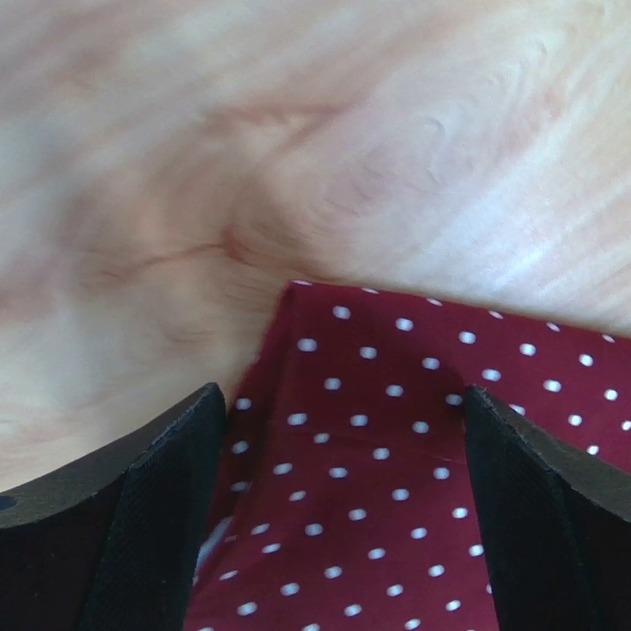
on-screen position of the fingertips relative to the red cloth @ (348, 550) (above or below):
Above.
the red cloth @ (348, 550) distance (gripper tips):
51 mm.
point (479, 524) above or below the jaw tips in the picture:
Below.
